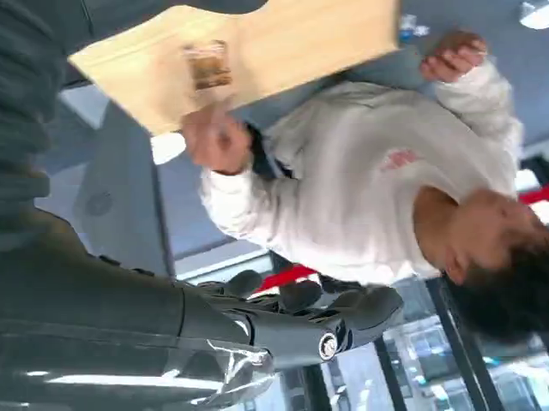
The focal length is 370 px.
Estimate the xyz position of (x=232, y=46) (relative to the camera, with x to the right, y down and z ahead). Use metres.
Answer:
(-0.056, -0.215, 0.506)

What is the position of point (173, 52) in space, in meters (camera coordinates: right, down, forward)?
(-0.130, -0.200, 0.494)

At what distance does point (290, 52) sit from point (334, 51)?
72 millimetres

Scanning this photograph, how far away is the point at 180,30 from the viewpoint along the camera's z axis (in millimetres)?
466

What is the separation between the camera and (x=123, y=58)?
484mm

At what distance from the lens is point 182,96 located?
1.887 ft

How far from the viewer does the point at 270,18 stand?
1.564 ft

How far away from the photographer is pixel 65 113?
160.1 cm

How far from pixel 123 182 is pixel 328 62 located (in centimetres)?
95.5

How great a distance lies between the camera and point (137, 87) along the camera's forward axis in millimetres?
536

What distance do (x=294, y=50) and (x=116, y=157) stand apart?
3.208ft

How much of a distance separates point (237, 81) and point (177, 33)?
125 mm

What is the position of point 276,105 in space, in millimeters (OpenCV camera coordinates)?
(7, -241, 898)

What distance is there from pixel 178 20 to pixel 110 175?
975 mm

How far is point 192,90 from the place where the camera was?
0.567 meters

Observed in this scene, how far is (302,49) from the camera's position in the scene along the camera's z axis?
0.538m

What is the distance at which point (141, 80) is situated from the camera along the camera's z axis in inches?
20.64
